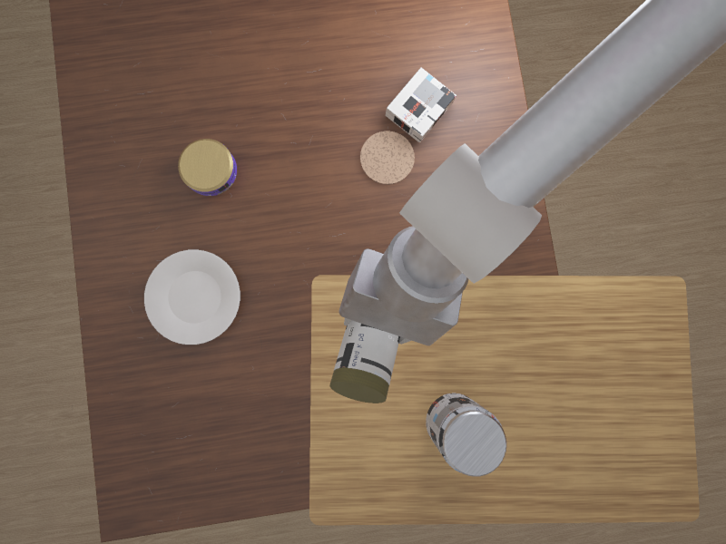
Verify: the point at (x=720, y=119) has smaller depth from the camera than the can at (x=207, y=167). (yes/no)

no

How far from the camera would you say the coaster at (x=387, y=157) is? (Unit: centimetres) Round it.

approx. 78 cm

Please tell me the depth of the jar at (x=466, y=434) as seen from the camera. (Unit: centimetres) Round it.

approx. 62 cm

